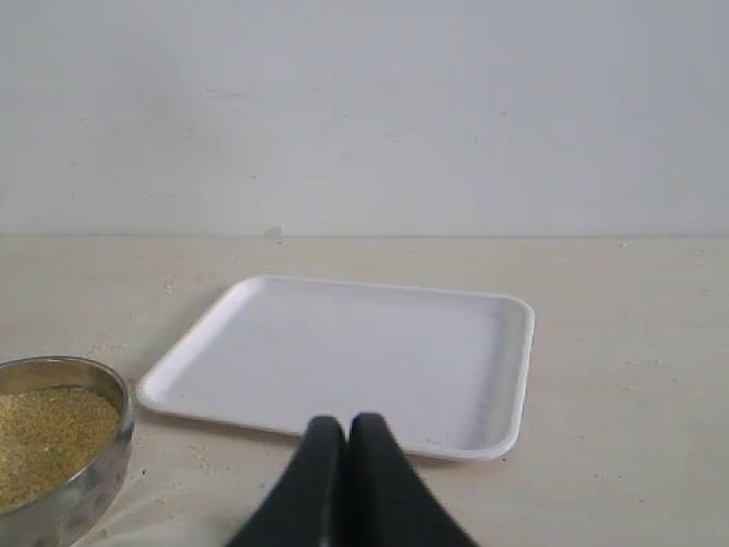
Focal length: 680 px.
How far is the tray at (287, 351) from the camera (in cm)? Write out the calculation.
Real size ≈ 26.1 cm
Edge pixels: (180, 338), (525, 383)
Size in pixels = √((525 − 180)² + (383 − 338)²) = 348 px
Distance = focal length × real size / size in pixels = 680 × 26.1 / 348 = 51.0 cm
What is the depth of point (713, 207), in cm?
63.3
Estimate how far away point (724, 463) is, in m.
0.393
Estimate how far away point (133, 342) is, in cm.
55.6
